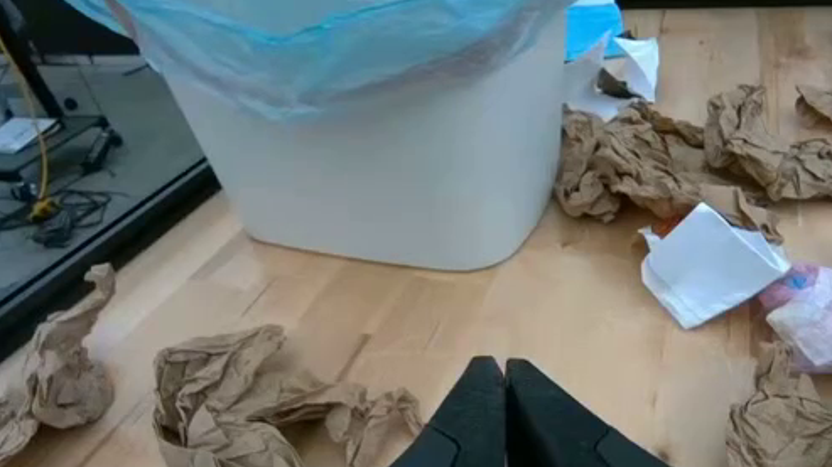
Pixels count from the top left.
Which way across the photo must the white wrapper be dragged so that it reaches the white bin at pixel (x=372, y=152)? Answer right or left.
Left
Is the white wrapper over 3 cm across?
Yes
Say whether the white wrapper appears up or down from the white bin at pixel (x=372, y=152) in the image.
Down
